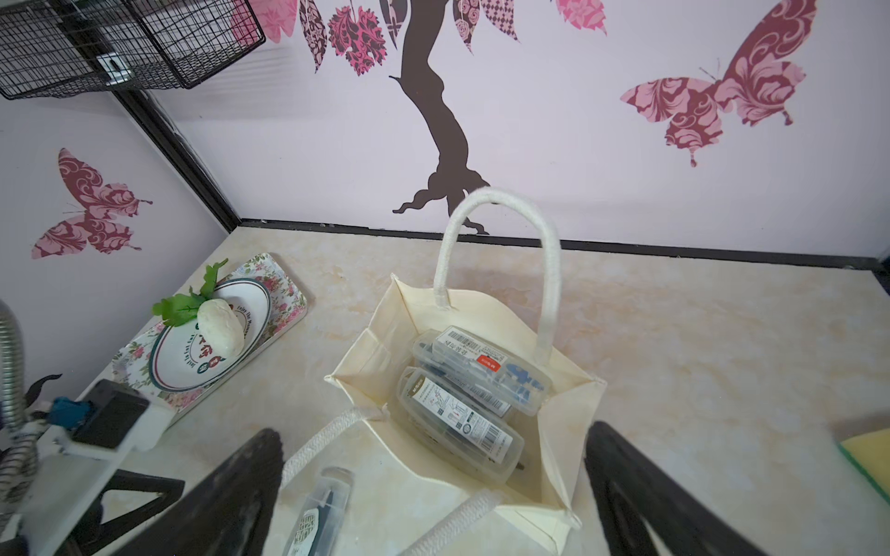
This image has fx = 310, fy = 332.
Q: What is the remaining forward travel for the fingers to reach the canvas bag at pixel (569, 399), in cm? No need to be exact. Don't use digits.
A: Eleven centimetres.
Q: Would the gripper have to move left or right to meet the canvas bag at pixel (569, 399)?
A: Right.
